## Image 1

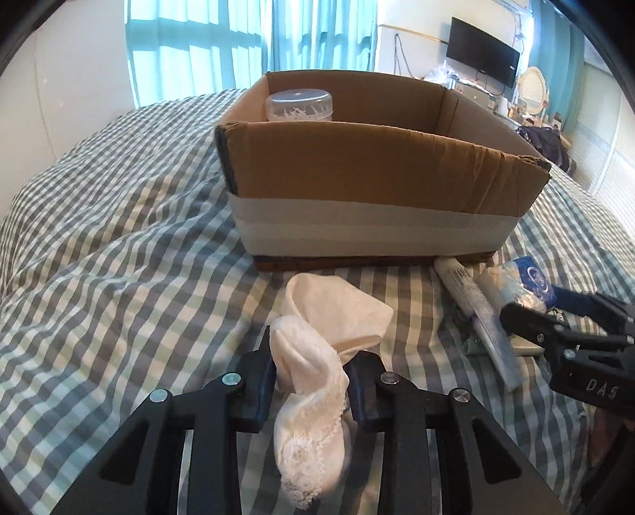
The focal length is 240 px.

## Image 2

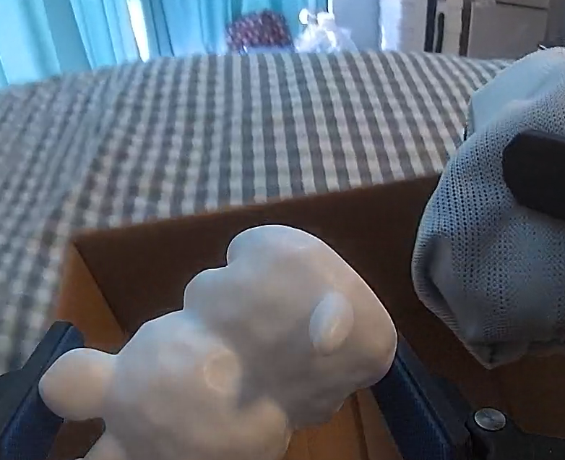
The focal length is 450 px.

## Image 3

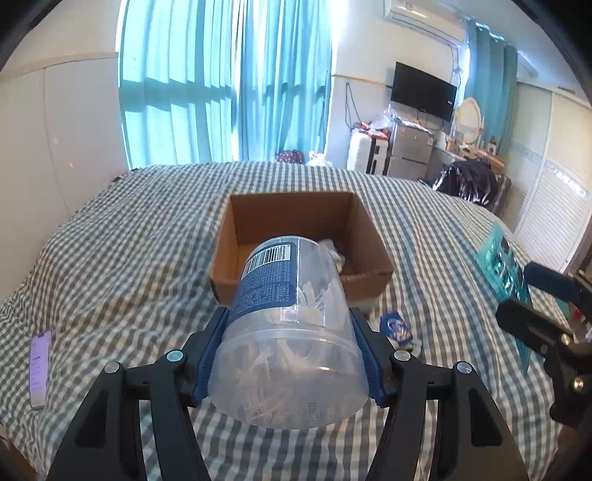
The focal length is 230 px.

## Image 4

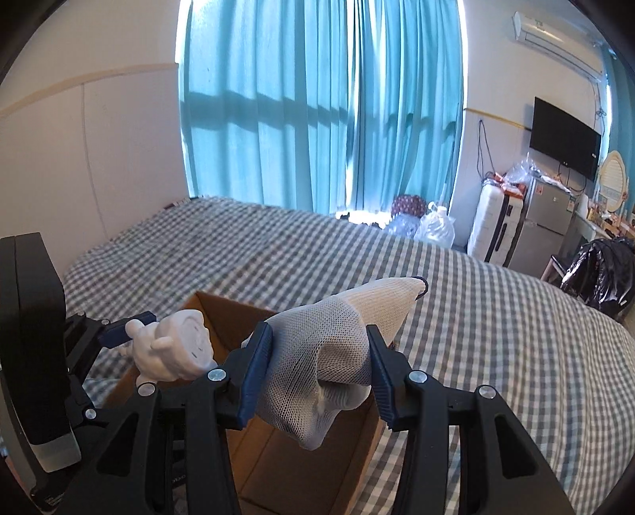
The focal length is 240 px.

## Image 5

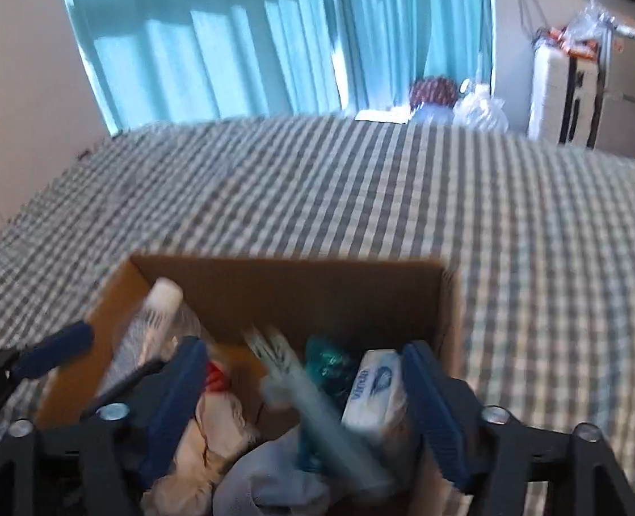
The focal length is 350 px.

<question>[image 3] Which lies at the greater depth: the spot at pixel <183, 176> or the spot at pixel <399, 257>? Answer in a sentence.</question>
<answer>The spot at pixel <183, 176> is the more distant one.</answer>
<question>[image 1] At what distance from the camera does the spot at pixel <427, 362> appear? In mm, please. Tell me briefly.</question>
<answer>124 millimeters, roughly.</answer>
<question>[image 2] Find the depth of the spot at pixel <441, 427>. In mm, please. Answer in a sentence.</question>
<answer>I'd say 72 millimeters.</answer>
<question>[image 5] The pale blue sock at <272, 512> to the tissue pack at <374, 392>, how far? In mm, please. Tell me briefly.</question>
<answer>Roughly 84 millimeters in a straight line.</answer>
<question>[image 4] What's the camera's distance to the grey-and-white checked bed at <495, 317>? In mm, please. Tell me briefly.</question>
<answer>Somewhere near 301 millimeters.</answer>
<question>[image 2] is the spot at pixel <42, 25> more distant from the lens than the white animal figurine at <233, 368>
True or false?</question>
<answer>true</answer>
